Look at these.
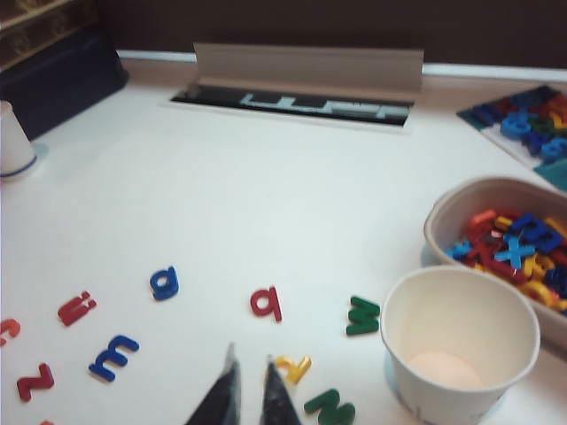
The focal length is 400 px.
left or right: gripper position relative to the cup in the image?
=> left
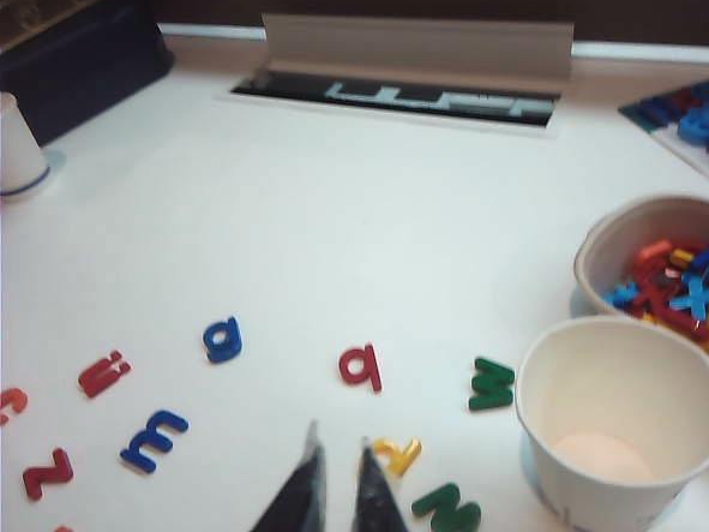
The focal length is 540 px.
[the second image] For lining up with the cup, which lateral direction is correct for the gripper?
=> right
